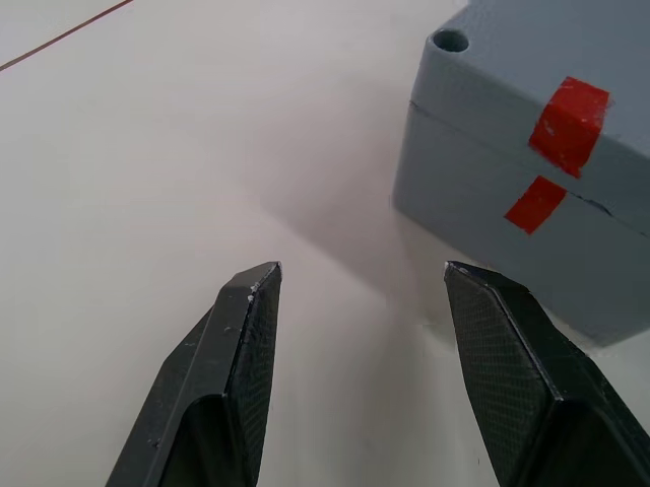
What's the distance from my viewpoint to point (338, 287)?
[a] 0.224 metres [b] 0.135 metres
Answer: [b] 0.135 metres
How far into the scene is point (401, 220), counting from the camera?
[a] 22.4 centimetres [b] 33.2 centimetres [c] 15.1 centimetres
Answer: [c] 15.1 centimetres
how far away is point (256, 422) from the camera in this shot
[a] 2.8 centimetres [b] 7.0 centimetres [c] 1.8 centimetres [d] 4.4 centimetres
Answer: [b] 7.0 centimetres
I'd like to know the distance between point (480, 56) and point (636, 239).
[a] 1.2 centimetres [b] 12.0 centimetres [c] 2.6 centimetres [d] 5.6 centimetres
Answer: [d] 5.6 centimetres
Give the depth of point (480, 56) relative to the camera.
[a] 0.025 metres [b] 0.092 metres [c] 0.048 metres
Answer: [b] 0.092 metres
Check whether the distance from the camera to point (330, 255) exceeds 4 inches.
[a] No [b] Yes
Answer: [b] Yes
